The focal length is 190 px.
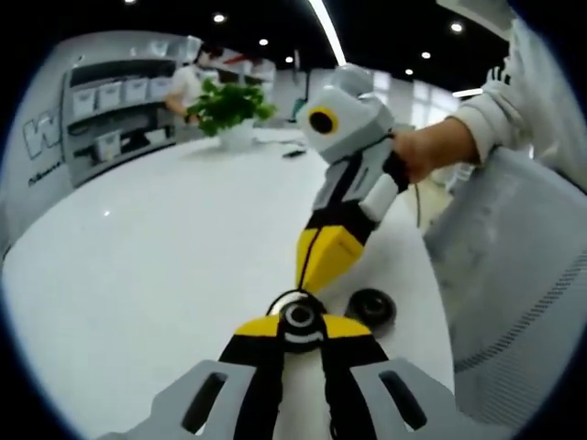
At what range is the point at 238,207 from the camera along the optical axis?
29.8 centimetres

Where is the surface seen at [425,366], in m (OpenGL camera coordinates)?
(0.100, -0.112, -0.098)

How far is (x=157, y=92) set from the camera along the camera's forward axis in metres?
1.32

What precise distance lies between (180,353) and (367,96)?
25.9 cm

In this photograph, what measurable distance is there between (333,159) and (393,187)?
0.08 meters

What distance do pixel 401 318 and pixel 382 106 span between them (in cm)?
18.9

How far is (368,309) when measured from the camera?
130 millimetres

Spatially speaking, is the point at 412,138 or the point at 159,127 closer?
the point at 412,138

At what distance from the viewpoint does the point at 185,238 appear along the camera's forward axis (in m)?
0.22

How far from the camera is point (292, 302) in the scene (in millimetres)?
136

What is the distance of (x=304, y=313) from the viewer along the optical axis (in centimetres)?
12.9

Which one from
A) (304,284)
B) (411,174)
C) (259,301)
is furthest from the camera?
(411,174)

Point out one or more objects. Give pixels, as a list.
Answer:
- curved wall (37, 179)

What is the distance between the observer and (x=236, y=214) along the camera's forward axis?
0.28 metres

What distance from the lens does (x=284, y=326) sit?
0.12m

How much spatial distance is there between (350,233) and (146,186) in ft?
1.66

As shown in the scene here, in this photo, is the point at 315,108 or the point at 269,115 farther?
the point at 269,115

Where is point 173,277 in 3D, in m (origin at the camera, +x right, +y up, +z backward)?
(-0.127, -0.054, -0.165)
